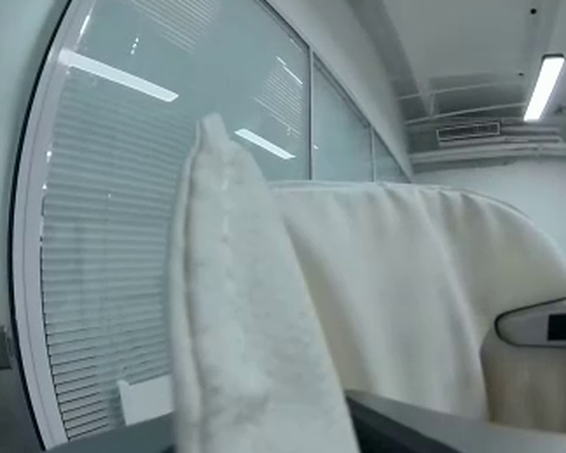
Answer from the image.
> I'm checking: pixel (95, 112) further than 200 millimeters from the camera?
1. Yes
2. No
1
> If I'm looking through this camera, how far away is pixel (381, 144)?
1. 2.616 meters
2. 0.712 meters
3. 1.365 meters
1
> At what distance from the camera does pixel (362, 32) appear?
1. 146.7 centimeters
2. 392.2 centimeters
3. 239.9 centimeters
3
